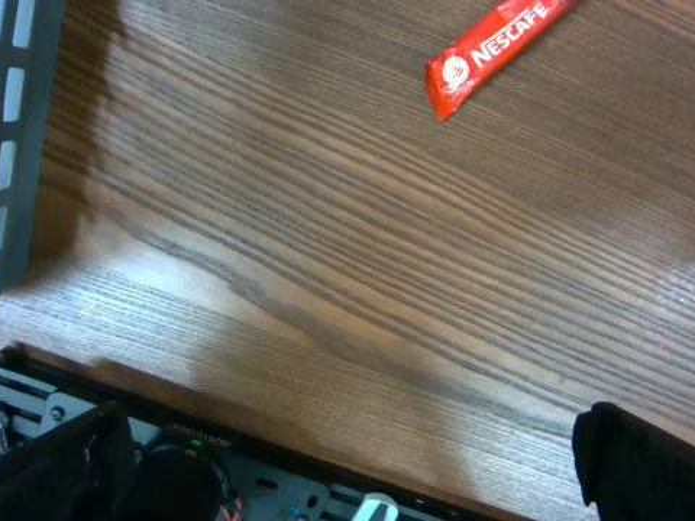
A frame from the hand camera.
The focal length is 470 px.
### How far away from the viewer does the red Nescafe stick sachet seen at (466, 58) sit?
26.7 centimetres

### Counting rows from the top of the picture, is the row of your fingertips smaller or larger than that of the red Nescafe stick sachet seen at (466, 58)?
larger

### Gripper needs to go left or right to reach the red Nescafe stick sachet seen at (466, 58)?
right

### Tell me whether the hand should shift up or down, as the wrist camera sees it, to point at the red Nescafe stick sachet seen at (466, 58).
up

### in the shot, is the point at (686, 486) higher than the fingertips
no

